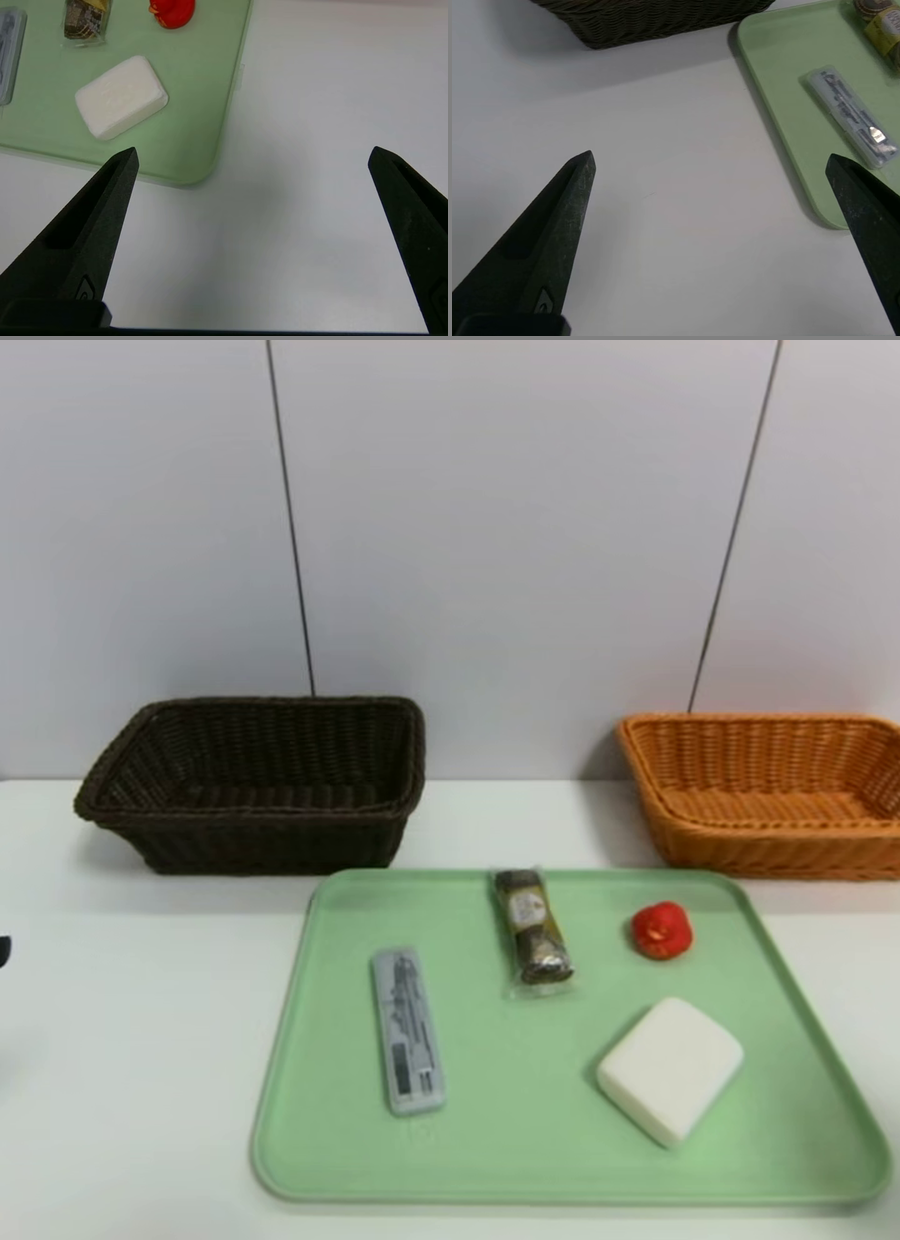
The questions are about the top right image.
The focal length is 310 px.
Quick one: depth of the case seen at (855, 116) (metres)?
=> From the viewpoint of this photo, the case seen at (855, 116) is 0.332 m away.
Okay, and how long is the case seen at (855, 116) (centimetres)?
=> In the real world, the longest dimension of the case seen at (855, 116) is about 12.5 cm.
